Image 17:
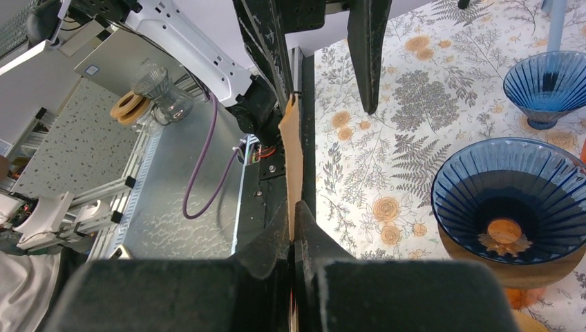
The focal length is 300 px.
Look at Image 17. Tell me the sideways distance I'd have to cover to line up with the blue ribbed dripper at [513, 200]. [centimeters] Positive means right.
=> 18.4
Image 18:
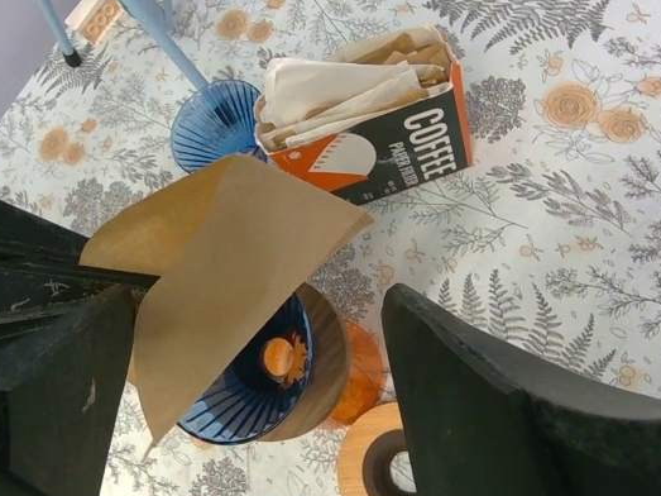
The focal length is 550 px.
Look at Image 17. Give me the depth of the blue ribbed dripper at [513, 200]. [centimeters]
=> 24.9
